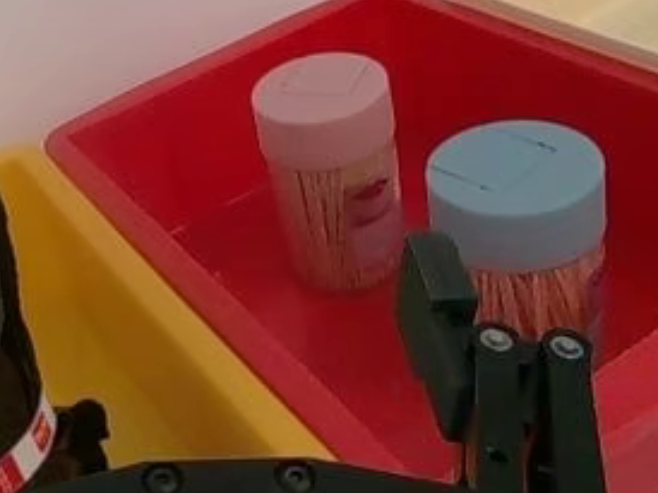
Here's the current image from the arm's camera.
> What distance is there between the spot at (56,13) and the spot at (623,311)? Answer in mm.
My estimate is 265 millimetres.
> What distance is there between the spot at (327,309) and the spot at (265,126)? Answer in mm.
My estimate is 78 millimetres.
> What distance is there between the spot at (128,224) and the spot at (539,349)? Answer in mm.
My estimate is 188 millimetres.
